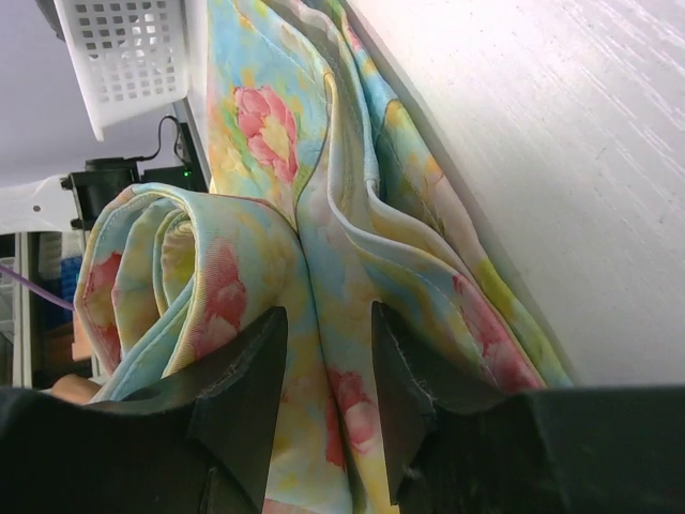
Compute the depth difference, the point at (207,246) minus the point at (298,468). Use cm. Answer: -2.5 cm
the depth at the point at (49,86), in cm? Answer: 63.5 cm
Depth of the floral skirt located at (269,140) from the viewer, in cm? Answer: 18.5 cm
